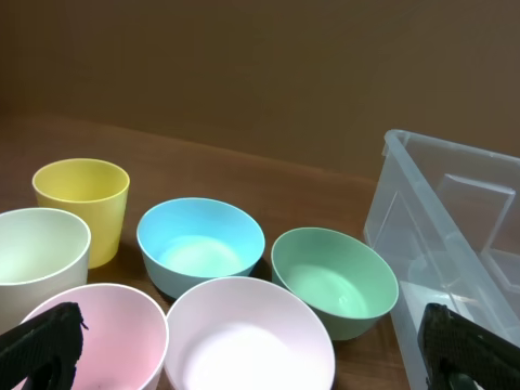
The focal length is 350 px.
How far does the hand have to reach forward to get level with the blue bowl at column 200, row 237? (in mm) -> Looks like 257 millimetres.
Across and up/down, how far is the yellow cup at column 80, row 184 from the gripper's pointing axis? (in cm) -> It's 16.5 centimetres left and 6.6 centimetres down.
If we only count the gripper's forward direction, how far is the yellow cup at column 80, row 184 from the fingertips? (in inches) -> 9.2 inches forward.
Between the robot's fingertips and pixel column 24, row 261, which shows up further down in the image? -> The robot's fingertips are further down in the image.
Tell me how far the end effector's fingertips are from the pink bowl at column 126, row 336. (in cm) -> About 15.7 centimetres.
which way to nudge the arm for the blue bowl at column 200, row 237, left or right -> left
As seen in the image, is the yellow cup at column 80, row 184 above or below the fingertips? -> In the image, the yellow cup at column 80, row 184 is above the fingertips.
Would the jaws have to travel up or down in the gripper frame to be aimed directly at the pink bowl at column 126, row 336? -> It's down.
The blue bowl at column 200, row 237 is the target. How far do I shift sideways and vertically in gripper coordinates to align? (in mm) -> Move 58 millimetres left and 140 millimetres down.
